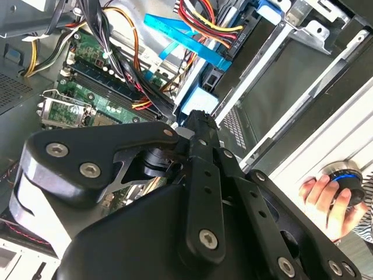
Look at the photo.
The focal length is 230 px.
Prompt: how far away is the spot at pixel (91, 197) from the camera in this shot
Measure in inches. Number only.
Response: 2.7

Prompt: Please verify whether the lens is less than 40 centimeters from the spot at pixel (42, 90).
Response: yes

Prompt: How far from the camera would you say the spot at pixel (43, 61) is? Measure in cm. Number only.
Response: 31.4

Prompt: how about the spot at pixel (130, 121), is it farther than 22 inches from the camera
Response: no

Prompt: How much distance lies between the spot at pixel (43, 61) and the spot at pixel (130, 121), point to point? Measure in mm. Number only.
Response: 142

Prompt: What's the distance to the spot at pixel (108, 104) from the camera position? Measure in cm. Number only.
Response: 35.1

